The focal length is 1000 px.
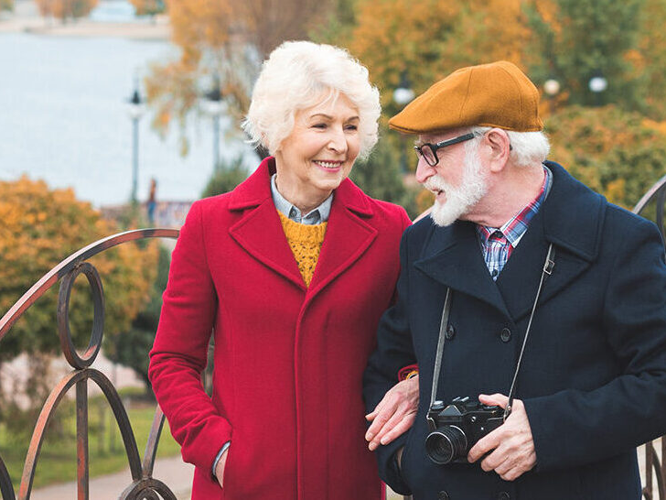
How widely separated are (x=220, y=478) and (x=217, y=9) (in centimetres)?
3687

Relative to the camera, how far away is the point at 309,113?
224 cm

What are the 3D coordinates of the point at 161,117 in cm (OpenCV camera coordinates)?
(-639, -493, 3732)

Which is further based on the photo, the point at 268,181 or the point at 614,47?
the point at 614,47

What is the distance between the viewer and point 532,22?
963 inches

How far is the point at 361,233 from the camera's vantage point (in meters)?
2.32

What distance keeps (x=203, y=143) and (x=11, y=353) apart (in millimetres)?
30482

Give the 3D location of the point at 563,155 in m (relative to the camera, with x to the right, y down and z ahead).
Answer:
(3.06, -1.26, 13.34)

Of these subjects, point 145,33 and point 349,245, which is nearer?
point 349,245

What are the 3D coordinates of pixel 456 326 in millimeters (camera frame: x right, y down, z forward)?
(261, 162, 2124)

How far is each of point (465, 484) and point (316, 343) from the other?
17.5 inches

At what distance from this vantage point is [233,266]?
2.28 metres

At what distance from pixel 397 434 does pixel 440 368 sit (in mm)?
190

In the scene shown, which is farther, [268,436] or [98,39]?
[98,39]

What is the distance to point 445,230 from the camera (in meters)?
2.23

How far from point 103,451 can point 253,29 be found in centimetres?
2636

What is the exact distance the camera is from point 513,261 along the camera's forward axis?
82.3 inches

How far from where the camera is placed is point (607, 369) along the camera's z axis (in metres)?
2.02

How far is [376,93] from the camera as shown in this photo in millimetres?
2358

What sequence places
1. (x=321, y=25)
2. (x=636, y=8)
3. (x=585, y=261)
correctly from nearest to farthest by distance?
(x=585, y=261), (x=636, y=8), (x=321, y=25)

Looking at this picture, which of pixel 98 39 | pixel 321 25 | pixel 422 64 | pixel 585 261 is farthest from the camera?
pixel 98 39

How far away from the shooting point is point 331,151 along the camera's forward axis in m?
2.24

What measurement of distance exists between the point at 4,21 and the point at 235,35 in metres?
20.2
